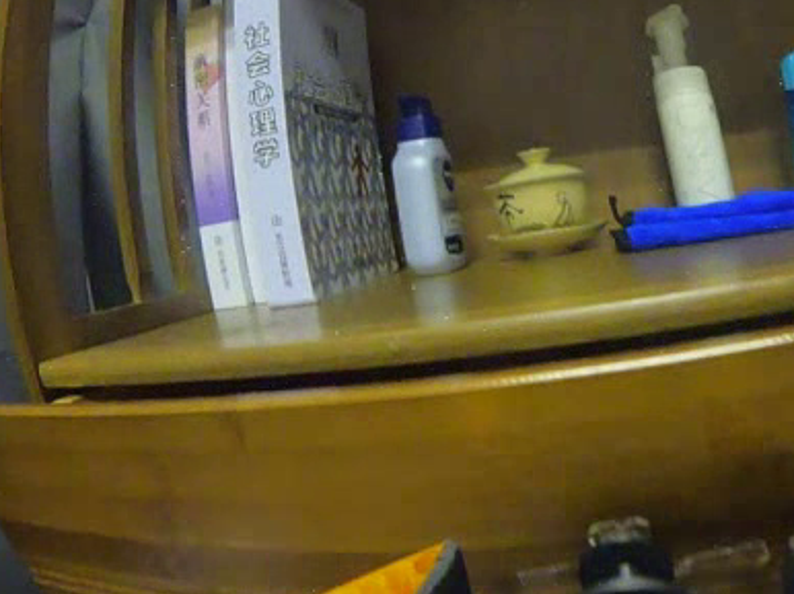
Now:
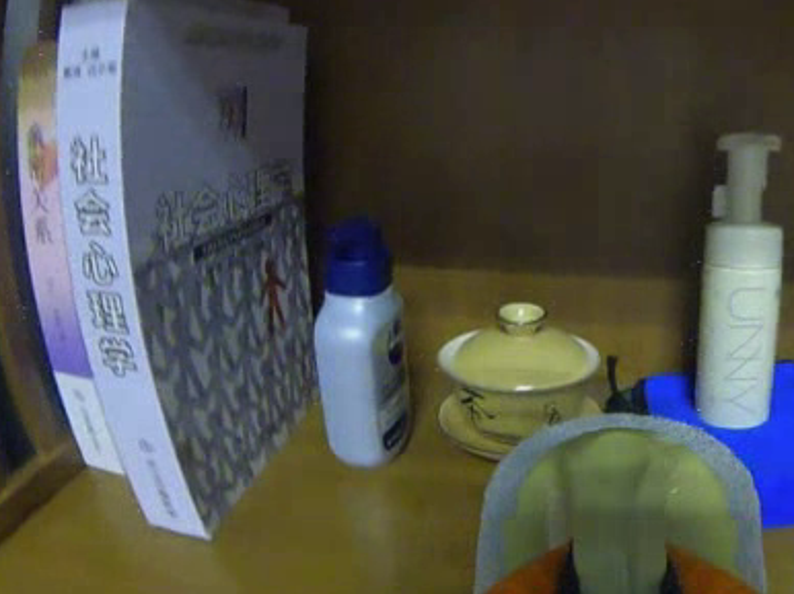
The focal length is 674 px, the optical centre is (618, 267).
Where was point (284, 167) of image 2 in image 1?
[361, 91]
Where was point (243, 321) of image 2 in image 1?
[342, 172]
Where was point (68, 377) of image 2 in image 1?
[212, 225]
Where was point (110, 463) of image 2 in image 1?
[232, 281]
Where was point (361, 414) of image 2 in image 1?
[428, 220]
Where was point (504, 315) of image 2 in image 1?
[522, 157]
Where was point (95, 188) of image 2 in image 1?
[260, 48]
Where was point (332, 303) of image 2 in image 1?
[402, 147]
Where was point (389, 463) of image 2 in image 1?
[449, 267]
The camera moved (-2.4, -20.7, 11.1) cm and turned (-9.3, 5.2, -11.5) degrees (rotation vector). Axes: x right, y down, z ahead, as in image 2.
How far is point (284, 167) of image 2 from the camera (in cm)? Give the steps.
Match in image 1: (361, 91)
Lens distortion: too large to triangulate
Estimated depth ≈ 31.0 cm
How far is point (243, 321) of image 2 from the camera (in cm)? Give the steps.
Match in image 1: (342, 172)
Lens distortion: too large to triangulate
Estimated depth ≈ 27.5 cm
